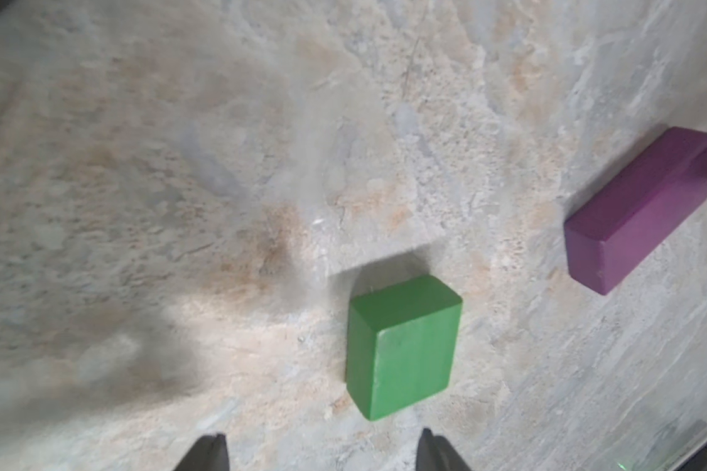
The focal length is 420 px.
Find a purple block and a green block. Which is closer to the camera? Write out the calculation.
Purple block: at (657, 191), depth ≈ 14.3 cm
Green block: at (405, 317), depth ≈ 10.8 cm
Comparison: 10.8 < 14.3
Closer: green block
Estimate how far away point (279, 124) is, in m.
0.09
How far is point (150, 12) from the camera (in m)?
0.07
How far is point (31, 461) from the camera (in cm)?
8.9
